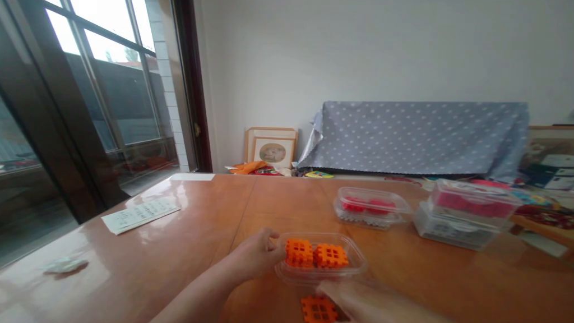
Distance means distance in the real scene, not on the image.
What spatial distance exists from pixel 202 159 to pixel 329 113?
1.176 meters

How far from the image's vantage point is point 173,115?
1363 millimetres

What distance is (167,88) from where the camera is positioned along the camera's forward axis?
4.149ft

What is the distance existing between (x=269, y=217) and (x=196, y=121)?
1227 millimetres

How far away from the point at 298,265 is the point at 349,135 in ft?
4.278

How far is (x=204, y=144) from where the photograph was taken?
58.96 inches

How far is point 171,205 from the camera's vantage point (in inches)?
21.98

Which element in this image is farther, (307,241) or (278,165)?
(278,165)

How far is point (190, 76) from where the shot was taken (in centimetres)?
121.1

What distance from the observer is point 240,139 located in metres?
1.678

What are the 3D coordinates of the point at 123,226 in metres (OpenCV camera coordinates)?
(-0.469, 0.248, 0.439)

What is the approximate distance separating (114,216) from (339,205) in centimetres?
68.6

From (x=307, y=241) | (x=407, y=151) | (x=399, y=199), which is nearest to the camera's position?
(x=307, y=241)

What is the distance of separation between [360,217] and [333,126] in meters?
1.036

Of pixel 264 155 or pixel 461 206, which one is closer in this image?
pixel 461 206

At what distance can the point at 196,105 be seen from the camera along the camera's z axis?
1.292 meters

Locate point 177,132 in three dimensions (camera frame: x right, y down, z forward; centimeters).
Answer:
(-94.5, -33.1, 142.7)

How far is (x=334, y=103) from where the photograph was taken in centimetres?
134.4

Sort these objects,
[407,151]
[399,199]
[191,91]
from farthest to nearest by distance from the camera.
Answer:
[407,151] > [191,91] > [399,199]

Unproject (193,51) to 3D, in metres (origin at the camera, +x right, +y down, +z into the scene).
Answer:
(-0.641, -0.991, 1.182)

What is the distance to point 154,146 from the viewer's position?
178.3cm

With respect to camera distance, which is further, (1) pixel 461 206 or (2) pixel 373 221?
(2) pixel 373 221

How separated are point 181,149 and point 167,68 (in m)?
0.814
